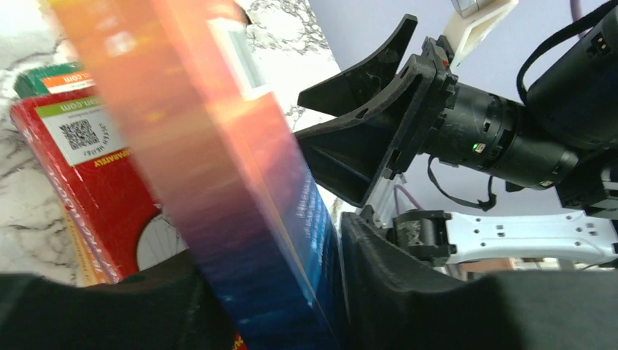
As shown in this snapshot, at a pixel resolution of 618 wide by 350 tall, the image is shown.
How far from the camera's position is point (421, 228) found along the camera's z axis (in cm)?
43.5

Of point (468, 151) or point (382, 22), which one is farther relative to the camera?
point (382, 22)

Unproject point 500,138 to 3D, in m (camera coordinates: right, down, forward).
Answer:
(0.129, -0.028, 0.214)

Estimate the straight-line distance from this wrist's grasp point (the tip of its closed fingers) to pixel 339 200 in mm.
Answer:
374

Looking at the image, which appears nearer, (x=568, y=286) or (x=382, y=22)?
(x=568, y=286)

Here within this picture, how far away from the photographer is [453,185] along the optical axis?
2.364 ft

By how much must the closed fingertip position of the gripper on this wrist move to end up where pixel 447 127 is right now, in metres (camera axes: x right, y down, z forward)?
(0.099, -0.053, 0.064)

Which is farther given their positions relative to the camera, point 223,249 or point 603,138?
point 603,138

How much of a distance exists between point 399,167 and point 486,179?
0.553 metres

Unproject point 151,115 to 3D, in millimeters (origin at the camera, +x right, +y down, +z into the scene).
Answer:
(-32, -13, 62)

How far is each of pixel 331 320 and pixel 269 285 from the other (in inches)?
0.91

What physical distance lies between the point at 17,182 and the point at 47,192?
0.054 ft

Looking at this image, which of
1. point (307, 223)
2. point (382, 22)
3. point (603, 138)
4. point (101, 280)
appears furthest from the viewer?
point (382, 22)

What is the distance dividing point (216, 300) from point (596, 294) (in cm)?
8.2

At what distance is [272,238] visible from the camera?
0.235ft

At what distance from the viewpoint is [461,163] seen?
233 mm

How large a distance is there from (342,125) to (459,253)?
1.024 ft

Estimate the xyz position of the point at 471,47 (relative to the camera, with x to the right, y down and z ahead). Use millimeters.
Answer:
(96, -79, 188)

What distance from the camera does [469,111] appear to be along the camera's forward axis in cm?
21.1

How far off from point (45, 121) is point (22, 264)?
11.9 centimetres

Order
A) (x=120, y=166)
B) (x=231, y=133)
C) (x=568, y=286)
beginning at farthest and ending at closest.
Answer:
(x=120, y=166) > (x=231, y=133) > (x=568, y=286)

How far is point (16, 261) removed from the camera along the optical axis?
0.644 feet

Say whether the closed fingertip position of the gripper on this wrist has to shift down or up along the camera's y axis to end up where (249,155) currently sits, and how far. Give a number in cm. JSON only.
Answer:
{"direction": "up", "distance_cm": 2.4}

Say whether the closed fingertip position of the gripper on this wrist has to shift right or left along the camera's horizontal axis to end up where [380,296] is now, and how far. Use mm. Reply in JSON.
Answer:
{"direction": "right", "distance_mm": 23}

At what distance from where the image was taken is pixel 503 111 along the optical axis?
0.214m

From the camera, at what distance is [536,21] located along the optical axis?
52.2 cm

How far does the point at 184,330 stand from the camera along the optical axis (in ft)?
0.215
